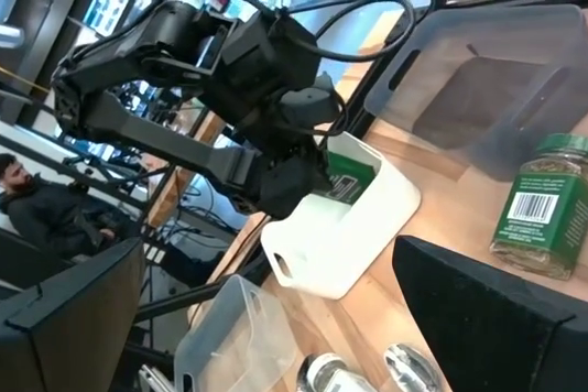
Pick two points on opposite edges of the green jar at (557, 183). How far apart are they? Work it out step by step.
Actual size ≈ 11.0 cm
Edge pixels: (527, 269), (574, 135)
Size in pixels = √((574 - 527)² + (269 - 135)²) = 142 px
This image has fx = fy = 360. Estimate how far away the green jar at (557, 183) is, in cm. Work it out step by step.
Distance = focal length × actual size / size in pixels = 360 × 11.0 / 142 = 27.9 cm
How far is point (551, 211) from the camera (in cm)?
26.2
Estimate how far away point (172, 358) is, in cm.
64.1
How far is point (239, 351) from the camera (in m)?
0.59
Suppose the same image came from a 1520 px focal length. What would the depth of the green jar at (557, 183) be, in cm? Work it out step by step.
Distance = focal length × actual size / size in pixels = 1520 × 11.0 / 142 = 117.7 cm
